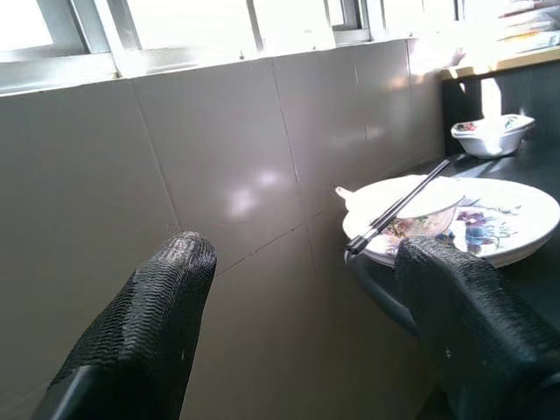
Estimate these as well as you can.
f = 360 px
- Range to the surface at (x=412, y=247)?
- Close to 93 mm.
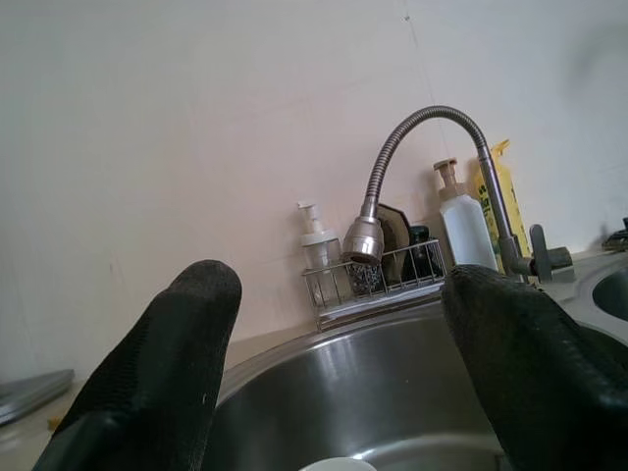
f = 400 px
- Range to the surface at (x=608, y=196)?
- Close to 608 mm.
